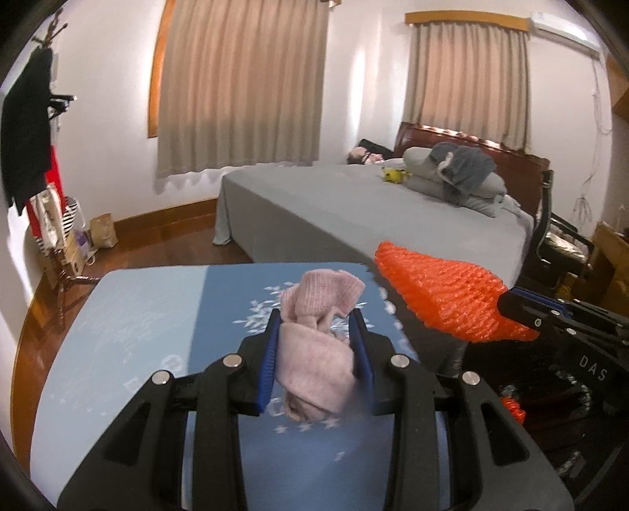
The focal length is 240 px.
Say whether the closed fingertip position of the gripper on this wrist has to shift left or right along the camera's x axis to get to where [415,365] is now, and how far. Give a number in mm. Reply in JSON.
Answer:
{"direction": "right", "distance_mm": 33}

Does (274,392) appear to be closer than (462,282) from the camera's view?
No

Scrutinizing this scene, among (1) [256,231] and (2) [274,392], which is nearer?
(2) [274,392]

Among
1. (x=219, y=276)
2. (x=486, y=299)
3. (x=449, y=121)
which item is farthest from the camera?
(x=449, y=121)

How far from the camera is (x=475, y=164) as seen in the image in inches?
45.71

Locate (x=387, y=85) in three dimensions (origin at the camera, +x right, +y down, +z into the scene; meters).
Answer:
(0.911, -2.254, 2.470)

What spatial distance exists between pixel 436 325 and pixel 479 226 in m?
1.177

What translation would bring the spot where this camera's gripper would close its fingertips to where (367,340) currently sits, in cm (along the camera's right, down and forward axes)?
(2.0, -0.2, -4.1)

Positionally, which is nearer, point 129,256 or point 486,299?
point 486,299

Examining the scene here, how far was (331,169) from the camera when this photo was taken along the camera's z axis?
1.870 m

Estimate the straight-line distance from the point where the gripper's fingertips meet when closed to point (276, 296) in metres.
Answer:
0.284

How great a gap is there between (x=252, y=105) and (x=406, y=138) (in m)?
1.762

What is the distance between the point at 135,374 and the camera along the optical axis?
0.225 metres

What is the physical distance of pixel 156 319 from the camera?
319 mm

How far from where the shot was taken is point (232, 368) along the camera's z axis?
0.070 m

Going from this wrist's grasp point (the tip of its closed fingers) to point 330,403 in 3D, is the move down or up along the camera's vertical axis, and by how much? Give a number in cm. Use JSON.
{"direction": "down", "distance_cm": 2.0}

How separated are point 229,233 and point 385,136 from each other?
233.5cm

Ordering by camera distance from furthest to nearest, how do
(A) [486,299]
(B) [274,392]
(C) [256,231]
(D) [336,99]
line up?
1. (D) [336,99]
2. (C) [256,231]
3. (B) [274,392]
4. (A) [486,299]

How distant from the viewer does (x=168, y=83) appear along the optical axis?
4.013 ft

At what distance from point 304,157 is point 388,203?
1535 millimetres

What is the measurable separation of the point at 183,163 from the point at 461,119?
8.778 feet

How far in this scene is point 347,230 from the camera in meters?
0.831

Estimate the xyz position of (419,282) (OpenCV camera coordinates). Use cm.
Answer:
(6.1, 1.5, 13.5)

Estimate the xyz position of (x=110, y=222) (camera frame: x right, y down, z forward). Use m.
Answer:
(-1.658, -0.284, 1.394)

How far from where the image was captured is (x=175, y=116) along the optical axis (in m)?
1.413

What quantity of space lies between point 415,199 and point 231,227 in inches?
48.61

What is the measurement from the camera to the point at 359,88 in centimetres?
248.1
